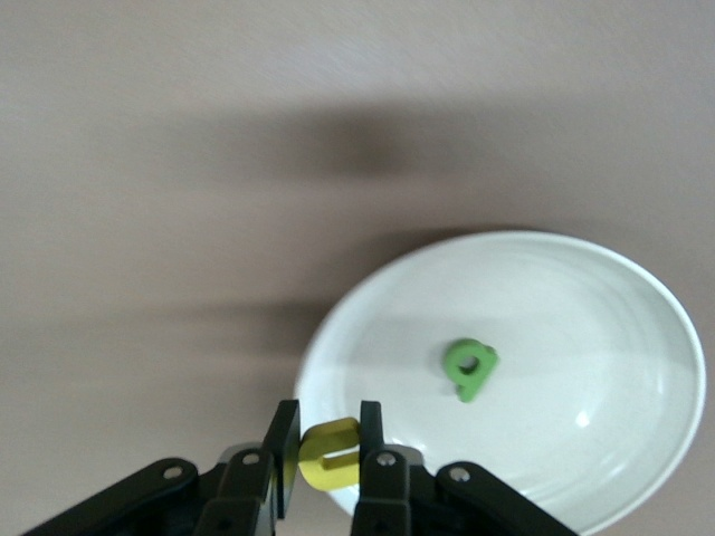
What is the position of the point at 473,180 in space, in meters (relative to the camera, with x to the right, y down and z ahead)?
(0.051, -0.041, 0.197)

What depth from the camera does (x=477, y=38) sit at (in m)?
0.177

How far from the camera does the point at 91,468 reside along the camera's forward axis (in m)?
0.275

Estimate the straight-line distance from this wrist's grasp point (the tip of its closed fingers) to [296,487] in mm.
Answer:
137

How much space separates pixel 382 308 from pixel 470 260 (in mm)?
48

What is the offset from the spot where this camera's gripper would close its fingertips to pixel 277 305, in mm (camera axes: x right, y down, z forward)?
(-32, -41, 61)

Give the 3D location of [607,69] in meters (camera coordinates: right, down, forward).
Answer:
(0.103, -0.083, 0.179)

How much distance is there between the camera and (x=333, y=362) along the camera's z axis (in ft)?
0.719

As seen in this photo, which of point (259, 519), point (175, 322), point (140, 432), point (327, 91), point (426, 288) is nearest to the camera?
point (259, 519)

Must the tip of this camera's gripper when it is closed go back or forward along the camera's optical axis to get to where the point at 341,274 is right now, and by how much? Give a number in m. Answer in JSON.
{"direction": "forward", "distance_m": 0.053}

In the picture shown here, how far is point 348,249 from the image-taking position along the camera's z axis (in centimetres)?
21.2

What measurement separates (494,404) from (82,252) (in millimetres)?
232

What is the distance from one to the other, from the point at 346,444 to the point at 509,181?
0.438 feet

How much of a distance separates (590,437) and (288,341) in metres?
0.176

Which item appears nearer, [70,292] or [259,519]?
[259,519]

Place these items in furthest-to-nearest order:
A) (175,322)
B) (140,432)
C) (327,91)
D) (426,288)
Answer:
(140,432)
(175,322)
(426,288)
(327,91)

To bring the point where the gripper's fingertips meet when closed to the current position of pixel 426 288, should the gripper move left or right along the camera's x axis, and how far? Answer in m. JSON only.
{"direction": "right", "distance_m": 0.043}

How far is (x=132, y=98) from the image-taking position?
0.191 metres

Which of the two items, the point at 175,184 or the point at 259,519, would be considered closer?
the point at 259,519

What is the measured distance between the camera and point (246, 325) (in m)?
0.231

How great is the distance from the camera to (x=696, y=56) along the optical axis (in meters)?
0.175

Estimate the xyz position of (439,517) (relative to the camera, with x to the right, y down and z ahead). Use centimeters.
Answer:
(1.9, 6.1, 10.5)

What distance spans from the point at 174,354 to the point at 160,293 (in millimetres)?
38

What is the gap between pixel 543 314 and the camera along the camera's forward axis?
0.708 ft

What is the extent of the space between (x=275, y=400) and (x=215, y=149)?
0.141 meters

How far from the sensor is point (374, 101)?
0.187 metres

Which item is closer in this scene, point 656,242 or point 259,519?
point 259,519
